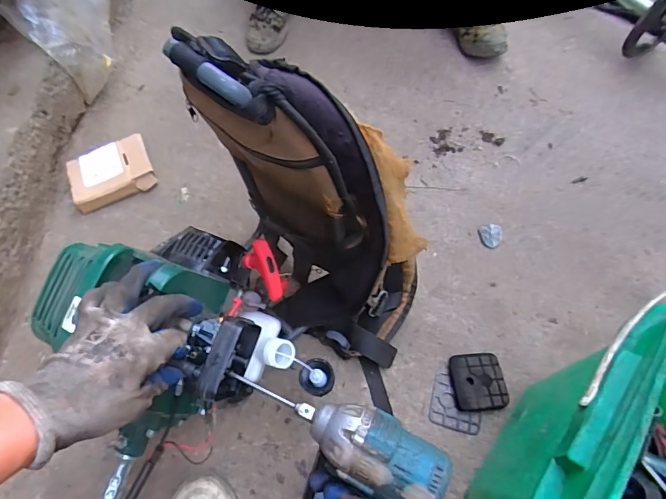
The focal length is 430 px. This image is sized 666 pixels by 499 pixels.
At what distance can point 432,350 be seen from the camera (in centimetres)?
68.9

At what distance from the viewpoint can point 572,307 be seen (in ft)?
2.42

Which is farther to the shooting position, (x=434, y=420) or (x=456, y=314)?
(x=456, y=314)

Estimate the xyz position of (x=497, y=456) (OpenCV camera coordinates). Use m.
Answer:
(0.211, 0.269, 0.575)

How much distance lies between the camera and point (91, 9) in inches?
32.35

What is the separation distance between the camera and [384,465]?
364 mm

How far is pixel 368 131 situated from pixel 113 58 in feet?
2.66

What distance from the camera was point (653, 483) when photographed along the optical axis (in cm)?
51.4

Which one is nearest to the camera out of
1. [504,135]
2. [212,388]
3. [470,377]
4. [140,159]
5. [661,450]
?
[212,388]

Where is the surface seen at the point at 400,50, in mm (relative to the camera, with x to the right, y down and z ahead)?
(158, -477, 1040)

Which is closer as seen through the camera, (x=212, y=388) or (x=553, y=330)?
(x=212, y=388)

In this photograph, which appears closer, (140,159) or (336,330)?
(336,330)

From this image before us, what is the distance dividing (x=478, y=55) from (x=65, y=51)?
901mm

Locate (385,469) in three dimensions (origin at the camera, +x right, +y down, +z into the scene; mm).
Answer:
(43, 185, 364)

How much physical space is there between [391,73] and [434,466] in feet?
2.81

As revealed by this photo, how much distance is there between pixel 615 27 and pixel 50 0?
1253 mm

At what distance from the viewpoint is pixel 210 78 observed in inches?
12.22

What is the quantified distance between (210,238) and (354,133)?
0.738 feet

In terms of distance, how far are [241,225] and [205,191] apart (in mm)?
112

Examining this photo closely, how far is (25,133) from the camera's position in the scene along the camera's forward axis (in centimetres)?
73.9

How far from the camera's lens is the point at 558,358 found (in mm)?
687

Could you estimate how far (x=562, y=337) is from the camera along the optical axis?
0.71 m

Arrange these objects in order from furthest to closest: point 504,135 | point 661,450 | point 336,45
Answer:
point 336,45, point 504,135, point 661,450
